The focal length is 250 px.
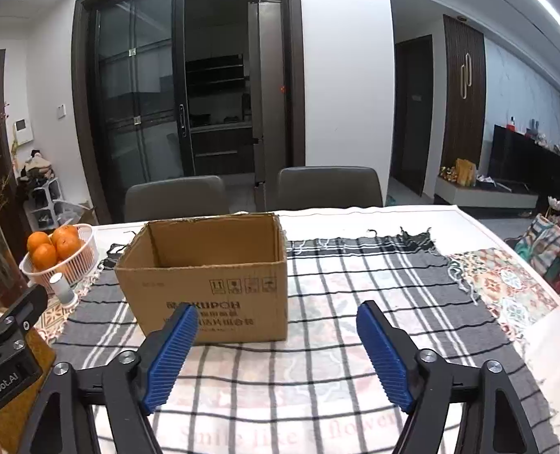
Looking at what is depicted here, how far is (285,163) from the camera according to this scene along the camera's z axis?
175.6cm

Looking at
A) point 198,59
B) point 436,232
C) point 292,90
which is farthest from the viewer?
point 198,59

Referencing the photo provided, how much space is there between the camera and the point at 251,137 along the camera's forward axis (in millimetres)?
3284

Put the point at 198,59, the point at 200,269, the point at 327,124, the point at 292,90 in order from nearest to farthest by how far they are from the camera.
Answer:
the point at 200,269, the point at 292,90, the point at 327,124, the point at 198,59

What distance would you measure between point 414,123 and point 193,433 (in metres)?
3.508

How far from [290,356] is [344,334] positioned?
0.092 m

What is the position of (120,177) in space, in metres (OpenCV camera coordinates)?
(-1.168, -0.376, 1.571)

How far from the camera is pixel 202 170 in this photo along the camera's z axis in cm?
342.5

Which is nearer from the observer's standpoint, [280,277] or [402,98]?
[280,277]

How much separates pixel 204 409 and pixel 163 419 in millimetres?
59

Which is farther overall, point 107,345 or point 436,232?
point 436,232

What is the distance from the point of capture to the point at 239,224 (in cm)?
41.8

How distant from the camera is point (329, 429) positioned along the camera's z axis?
229 millimetres

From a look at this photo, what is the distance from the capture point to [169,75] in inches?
50.48

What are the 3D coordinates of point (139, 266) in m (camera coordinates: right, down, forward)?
(-0.222, 0.061, 0.352)

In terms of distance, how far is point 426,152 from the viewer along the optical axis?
8.559 feet

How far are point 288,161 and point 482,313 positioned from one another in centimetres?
151.9

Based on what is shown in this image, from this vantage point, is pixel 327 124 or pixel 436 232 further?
pixel 327 124

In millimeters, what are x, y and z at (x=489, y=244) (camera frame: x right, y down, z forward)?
(626, 45, 567)

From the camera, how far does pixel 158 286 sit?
0.290 metres

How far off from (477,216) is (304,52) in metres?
2.400

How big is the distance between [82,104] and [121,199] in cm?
80.3

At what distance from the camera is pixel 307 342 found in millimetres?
356
